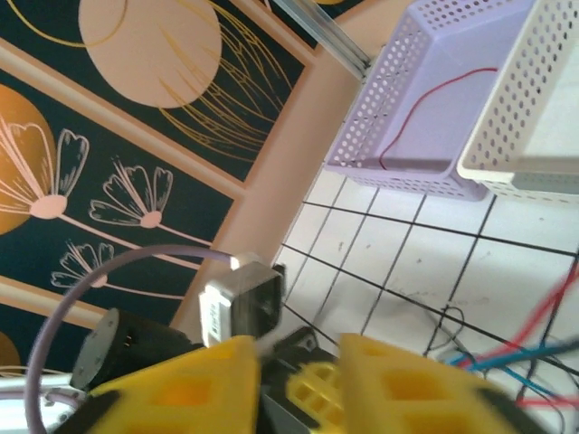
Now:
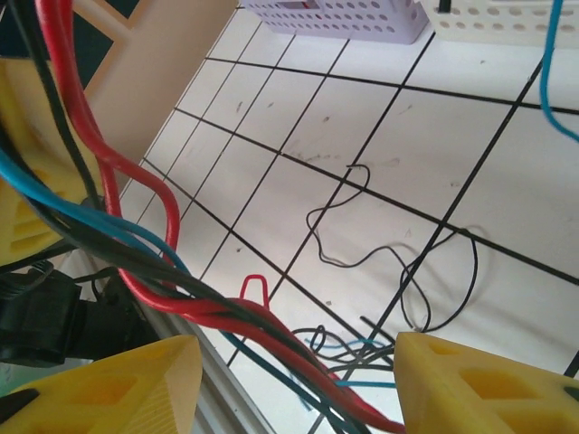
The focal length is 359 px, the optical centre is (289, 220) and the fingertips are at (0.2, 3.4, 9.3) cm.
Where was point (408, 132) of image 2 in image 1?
[491, 275]
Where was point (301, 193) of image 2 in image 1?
[409, 326]
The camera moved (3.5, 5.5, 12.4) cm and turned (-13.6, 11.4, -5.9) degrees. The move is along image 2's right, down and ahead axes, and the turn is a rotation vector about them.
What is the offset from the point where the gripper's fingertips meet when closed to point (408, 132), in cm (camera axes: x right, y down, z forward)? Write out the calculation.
Match in image 1: (491, 275)
Lens distortion: small
With the camera's turn undone = (491, 275) rotated by (13.6, -11.4, 5.9) degrees = (402, 203)
Parallax in y = 203 - 132 = 71 px
Pixels from centre = 203 - 220 = -17 px
Depth = (focal length * move down - pixels from centre * move ahead) / parallax = (359 * 5.5 - (-17) * 12.4) / 71 = (1974.5 - (-210.8)) / 71 = 2185.3 / 71 = 30.8 cm
Right of the camera = (x - centre x) * depth / focal length = (408 - 289) * 30.8 / 359 = 10.2 cm
Down from the camera = (y - centre y) * depth / focal length = (132 - 220) * 30.8 / 359 = -7.5 cm
Offset = (right, down, depth) - fingertips = (10.2, -7.5, 30.8) - (0.2, 3.4, 9.3) = (10.0, -10.9, 21.5) cm
If I closed now, would that point be between the fingertips? no
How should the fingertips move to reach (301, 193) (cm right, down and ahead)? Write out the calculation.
Match in image 1: (409, 326)
Lens distortion: small
With the camera's turn undone = (409, 326) rotated by (13.6, -11.4, 5.9) degrees = (324, 242)
Parallax in y = 242 - 193 = 49 px
Pixels from centre = 242 - 220 = 22 px
Depth = (focal length * move down - pixels from centre * move ahead) / parallax = (359 * 5.5 - 22 * 12.4) / 49 = (1974.5 - 272.8) / 49 = 1701.7 / 49 = 34.7 cm
Right of the camera = (x - centre x) * depth / focal length = (301 - 289) * 34.7 / 359 = 1.2 cm
Down from the camera = (y - centre y) * depth / focal length = (193 - 220) * 34.7 / 359 = -2.6 cm
Offset = (right, down, depth) - fingertips = (1.2, -2.6, 34.7) - (0.2, 3.4, 9.3) = (1.0, -6.0, 25.4) cm
If I closed now, would that point be between the fingertips? no
